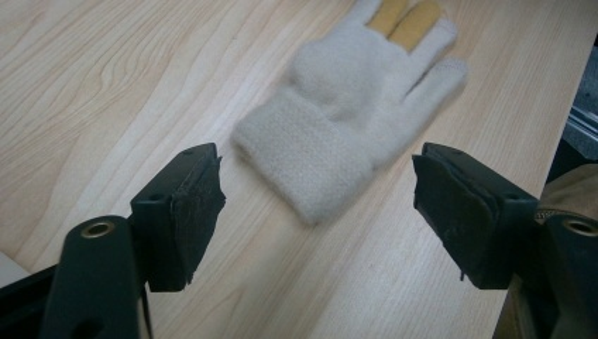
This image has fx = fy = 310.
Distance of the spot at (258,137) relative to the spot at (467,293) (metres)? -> 0.147m
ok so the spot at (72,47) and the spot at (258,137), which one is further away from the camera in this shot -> The spot at (72,47)
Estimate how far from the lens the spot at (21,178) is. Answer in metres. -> 0.172m
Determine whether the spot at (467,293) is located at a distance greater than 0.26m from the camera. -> No
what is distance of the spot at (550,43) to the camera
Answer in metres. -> 0.250m
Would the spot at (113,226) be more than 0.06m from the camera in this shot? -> Yes
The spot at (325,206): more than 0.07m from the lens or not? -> Yes
